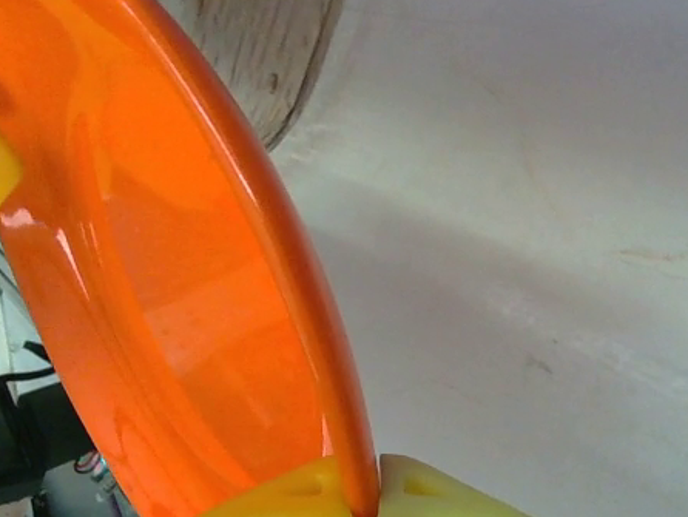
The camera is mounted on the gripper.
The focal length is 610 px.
Which of the two, the spot at pixel (395, 138) or the spot at pixel (85, 68), is further from the camera? the spot at pixel (395, 138)
How far back from the lens is the spot at pixel (304, 111)? 0.253 m
Give me the range from the camera to the spot at pixel (346, 33). 0.227 m
